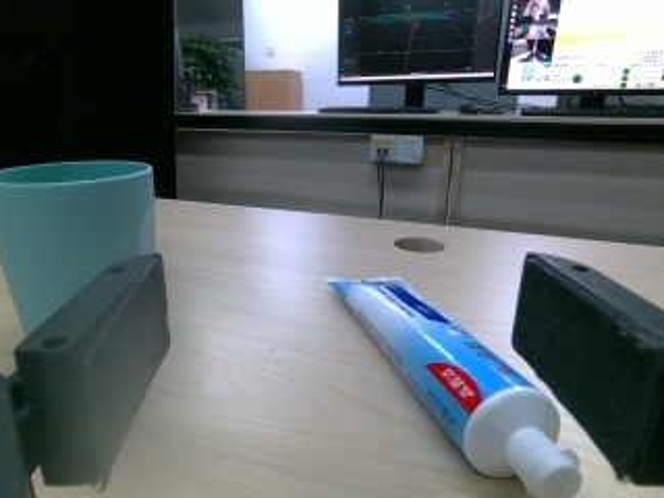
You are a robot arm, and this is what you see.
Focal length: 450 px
### Which object, the surface at column 229, row 320 or the surface at column 640, row 154, has more distance to the camera?
The surface at column 640, row 154 is the farther one.

### Ranking the surface at column 575, row 343 and the surface at column 28, row 30 by distance from the camera, which comes out farther?
The farther one is the surface at column 28, row 30.

### how much farther is the surface at column 283, row 150 compared to the surface at column 486, row 274
The surface at column 283, row 150 is farther by 1.16 meters.

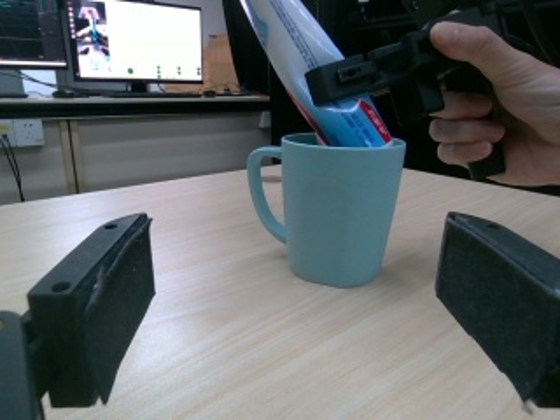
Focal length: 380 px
### Which object, the surface at column 70, row 126 or the surface at column 182, row 307, has more distance to the camera?
The surface at column 70, row 126 is the farther one.

### Ranking the surface at column 133, row 98 and the surface at column 209, row 188 by distance from the camera, which comes out farther?
The farther one is the surface at column 133, row 98.

### how much farther is the surface at column 328, row 237 compared to the surface at column 196, row 389
The surface at column 328, row 237 is farther by 0.09 meters.

